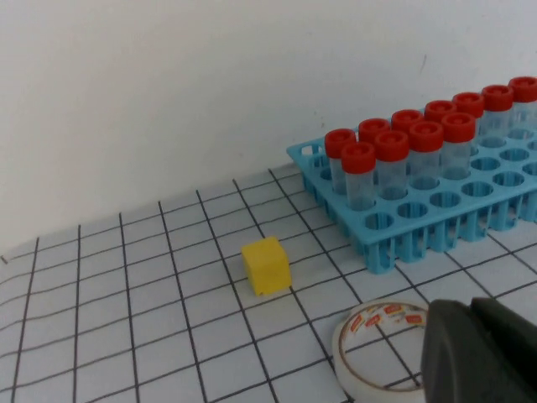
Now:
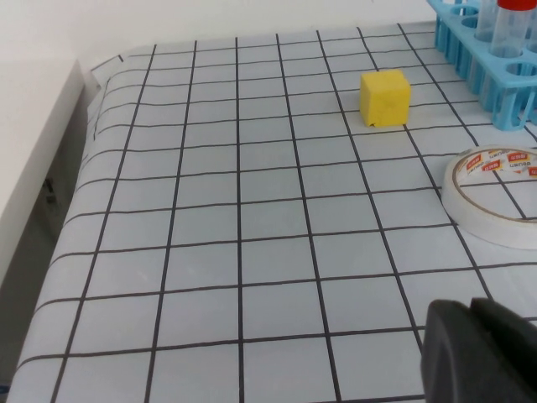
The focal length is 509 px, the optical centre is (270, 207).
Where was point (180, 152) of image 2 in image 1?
[74, 374]
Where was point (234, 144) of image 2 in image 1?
[129, 350]
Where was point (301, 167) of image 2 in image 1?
[200, 363]
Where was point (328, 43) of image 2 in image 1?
[209, 203]
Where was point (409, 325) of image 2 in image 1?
out of view
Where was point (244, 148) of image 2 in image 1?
[140, 352]
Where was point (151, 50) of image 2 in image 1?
[34, 246]
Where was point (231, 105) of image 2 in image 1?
[122, 298]
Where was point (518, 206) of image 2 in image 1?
[404, 363]
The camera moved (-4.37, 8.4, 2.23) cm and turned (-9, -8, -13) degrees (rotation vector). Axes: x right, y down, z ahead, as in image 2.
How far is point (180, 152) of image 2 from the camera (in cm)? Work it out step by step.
In image 1: (74, 374)
Lens distortion: small
Without the rotation = (74, 374) rotated by (9, 8, 13) degrees = (135, 248)
Parallax in y = 248 − 152 = 96 px
Pixels from centre = 248 − 207 = 41 px
Depth = (focal length × move down − pixels from centre × move ahead) / parallax = (509 × 8.4 − 41 × 2.23) / 96 = (4275.6 − 91.43) / 96 = 4184.17 / 96 = 43.6 cm
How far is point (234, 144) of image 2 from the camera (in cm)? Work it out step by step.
In image 1: (129, 350)
Lens distortion: small
Without the rotation = (129, 350) rotated by (9, 8, 13) degrees = (187, 239)
Parallax in y = 239 − 144 = 95 px
Pixels from centre = 239 − 207 = 32 px
Depth = (focal length × move down − pixels from centre × move ahead) / parallax = (509 × 8.4 − 32 × 2.23) / 95 = (4275.6 − 71.36) / 95 = 4204.24 / 95 = 44.3 cm
